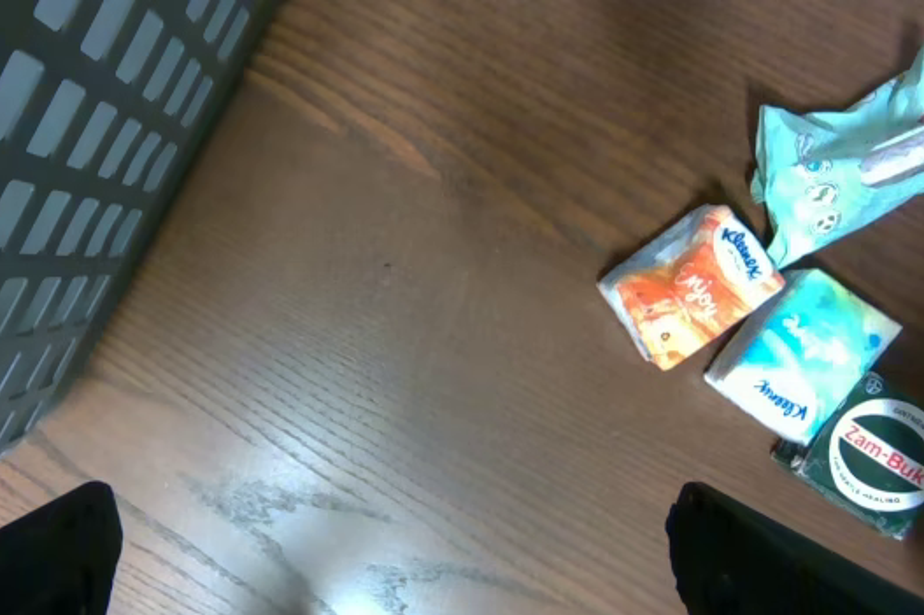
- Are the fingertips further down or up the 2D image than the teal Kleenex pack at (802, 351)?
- Down.
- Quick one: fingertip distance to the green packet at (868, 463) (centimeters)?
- 30.2 centimeters.
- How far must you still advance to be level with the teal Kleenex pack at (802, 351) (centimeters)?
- 16.8 centimeters.
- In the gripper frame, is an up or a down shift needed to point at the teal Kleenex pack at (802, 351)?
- Down.
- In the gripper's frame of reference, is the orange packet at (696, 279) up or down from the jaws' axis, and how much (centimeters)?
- Down by 3.1 centimeters.
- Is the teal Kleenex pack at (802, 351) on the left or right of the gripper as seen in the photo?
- Right.
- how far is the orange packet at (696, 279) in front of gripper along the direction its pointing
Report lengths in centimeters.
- 18.2 centimeters.
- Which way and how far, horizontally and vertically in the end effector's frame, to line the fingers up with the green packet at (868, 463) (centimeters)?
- Right by 23.7 centimeters / down by 11.5 centimeters.
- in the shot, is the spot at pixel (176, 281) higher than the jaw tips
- Yes.
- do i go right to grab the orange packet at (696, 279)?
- Yes.
